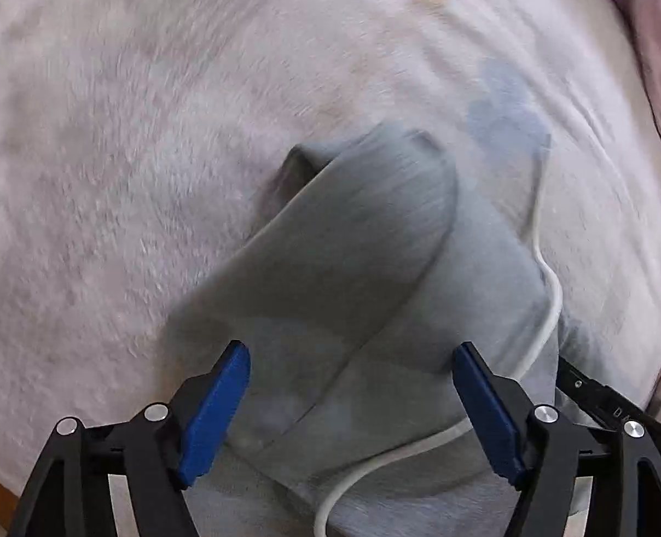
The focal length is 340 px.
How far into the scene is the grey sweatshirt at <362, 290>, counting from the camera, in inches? 5.1 in
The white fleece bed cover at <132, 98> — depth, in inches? 5.3 in
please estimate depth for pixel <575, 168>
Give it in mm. 238 mm
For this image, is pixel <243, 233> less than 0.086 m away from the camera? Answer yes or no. No
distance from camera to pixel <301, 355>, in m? 0.137 m
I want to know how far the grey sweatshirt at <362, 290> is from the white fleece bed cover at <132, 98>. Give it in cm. 15.0 cm
